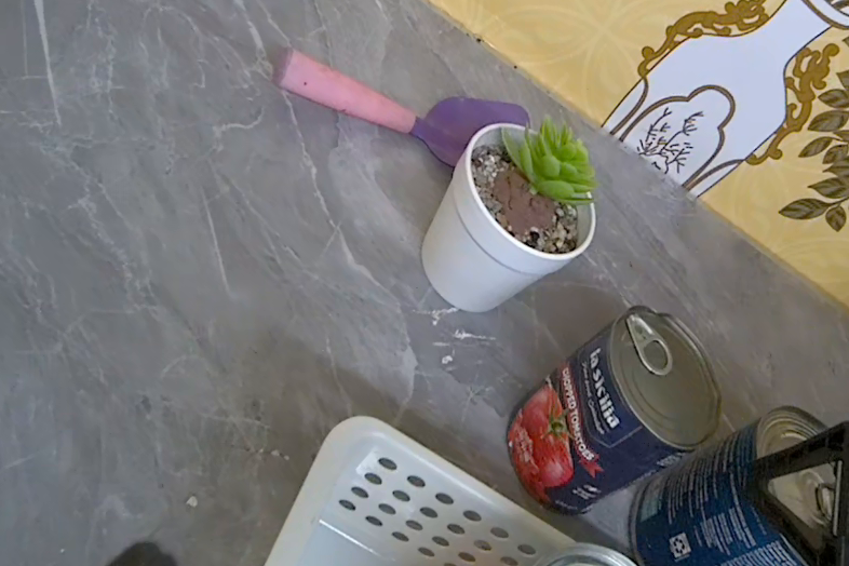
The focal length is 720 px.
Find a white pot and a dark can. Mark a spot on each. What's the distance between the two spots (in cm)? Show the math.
White pot: pixel (482, 266), depth ≈ 42.8 cm
Dark can: pixel (627, 405), depth ≈ 35.4 cm
Offset in the image plane ≈ 9.2 cm
Depth offset = 42.8 − 35.4 = 7.4 cm
Total distance = √(offset in the image plane² + depth offset²) = √(9.2² + 7.4²) = 11.8 cm
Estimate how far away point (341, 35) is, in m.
0.558
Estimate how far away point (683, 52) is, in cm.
64.3
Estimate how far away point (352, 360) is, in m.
0.410
